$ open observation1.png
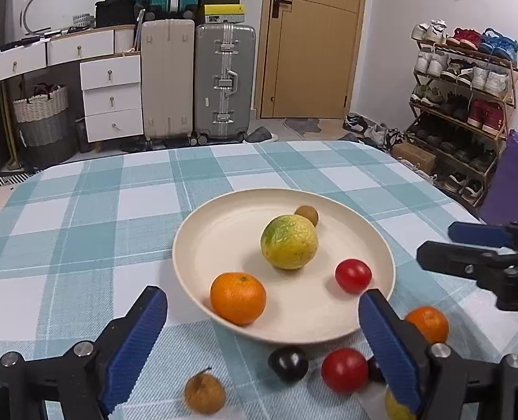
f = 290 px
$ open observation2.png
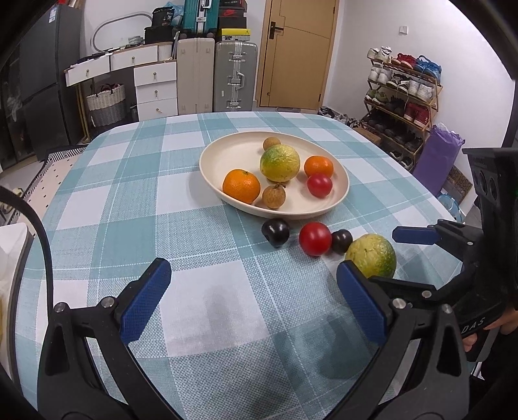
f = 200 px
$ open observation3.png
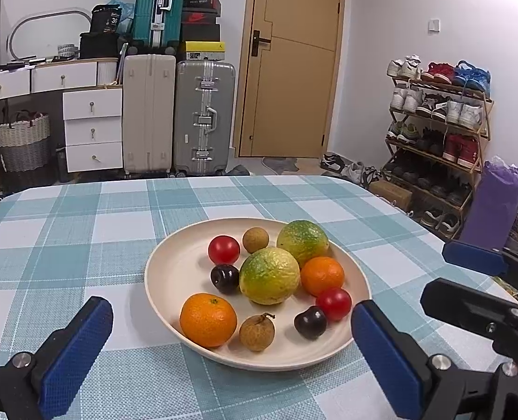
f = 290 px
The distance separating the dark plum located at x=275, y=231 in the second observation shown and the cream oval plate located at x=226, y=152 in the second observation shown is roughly 0.207 m.
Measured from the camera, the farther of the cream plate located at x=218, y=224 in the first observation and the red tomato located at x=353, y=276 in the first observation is the cream plate.
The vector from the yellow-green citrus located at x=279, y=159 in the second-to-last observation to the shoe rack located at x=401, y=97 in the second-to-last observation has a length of 2.143 m.
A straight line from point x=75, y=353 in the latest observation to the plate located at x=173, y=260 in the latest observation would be 0.272 m long.
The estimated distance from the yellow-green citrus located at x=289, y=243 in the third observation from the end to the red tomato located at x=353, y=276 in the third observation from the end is 0.077 m.
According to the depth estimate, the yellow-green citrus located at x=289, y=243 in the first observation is 0.279 m from the camera.
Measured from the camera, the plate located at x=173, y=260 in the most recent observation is 0.327 m away.
